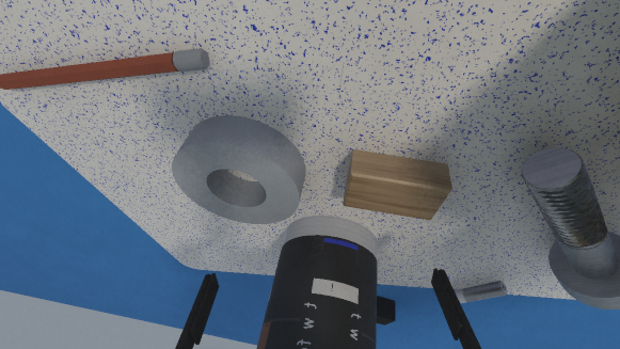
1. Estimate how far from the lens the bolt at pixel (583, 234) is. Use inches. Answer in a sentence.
The bolt at pixel (583, 234) lies at roughly 5 in from the camera.
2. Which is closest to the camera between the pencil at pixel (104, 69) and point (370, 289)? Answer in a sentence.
Between the pencil at pixel (104, 69) and point (370, 289), the lens is nearest to the pencil at pixel (104, 69).
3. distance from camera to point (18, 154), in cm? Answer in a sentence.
Seen from the camera, point (18, 154) lies at a depth of 20 cm.
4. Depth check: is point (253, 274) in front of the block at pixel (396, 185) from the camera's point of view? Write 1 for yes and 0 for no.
0
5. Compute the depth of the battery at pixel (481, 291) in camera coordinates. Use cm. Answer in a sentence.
Looking through the camera, the battery at pixel (481, 291) is about 23 cm away.
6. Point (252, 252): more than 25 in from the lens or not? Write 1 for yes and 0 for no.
0
